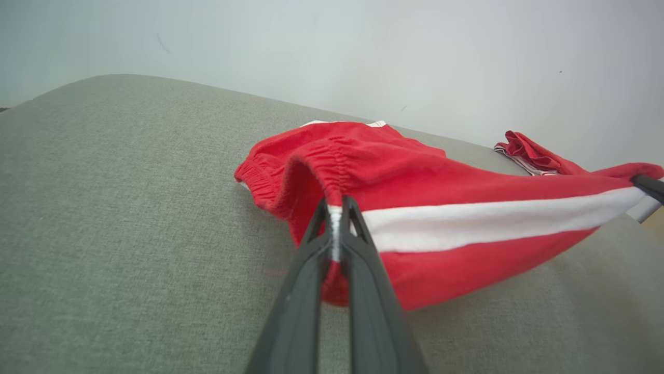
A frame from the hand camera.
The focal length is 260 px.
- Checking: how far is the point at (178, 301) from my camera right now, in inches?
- 6 in.
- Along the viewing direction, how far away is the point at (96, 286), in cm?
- 14 cm.
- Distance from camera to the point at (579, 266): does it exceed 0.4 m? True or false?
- False.
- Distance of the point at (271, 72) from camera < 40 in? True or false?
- True.
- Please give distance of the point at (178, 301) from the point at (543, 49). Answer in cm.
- 83 cm.
